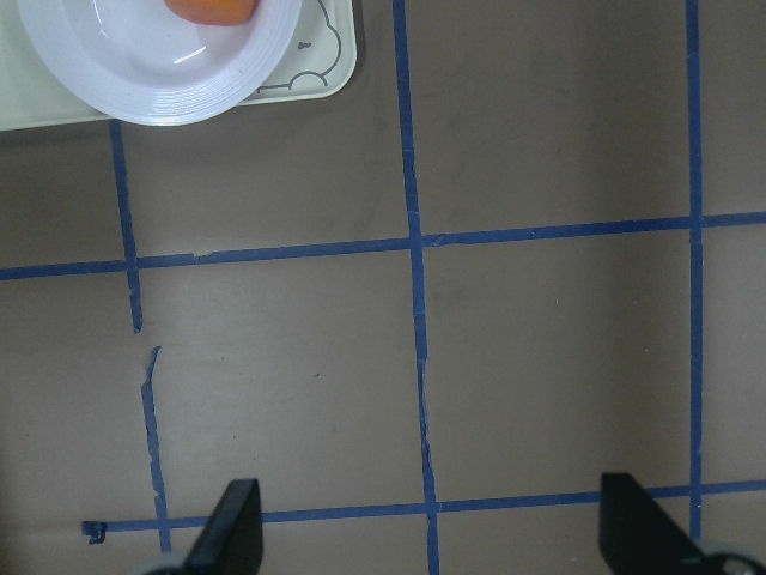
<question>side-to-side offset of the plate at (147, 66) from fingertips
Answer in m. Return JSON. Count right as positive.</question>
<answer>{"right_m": -0.210}</answer>
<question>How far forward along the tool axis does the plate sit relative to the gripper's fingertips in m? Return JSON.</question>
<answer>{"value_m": 0.323}</answer>
